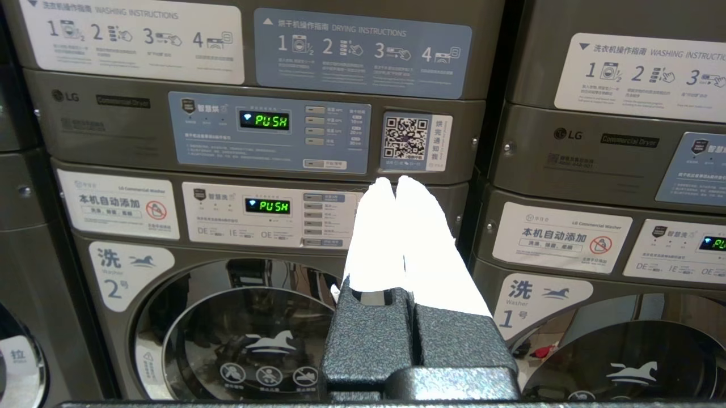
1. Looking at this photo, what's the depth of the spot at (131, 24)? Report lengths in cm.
47.3 centimetres
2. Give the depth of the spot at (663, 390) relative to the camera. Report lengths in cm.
74.3 centimetres
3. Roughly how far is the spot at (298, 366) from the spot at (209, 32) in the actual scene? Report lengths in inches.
24.3 inches
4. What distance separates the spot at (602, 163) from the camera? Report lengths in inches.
21.0 inches
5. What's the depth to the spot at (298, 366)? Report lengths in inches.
29.5 inches
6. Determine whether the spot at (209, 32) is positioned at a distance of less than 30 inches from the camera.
yes
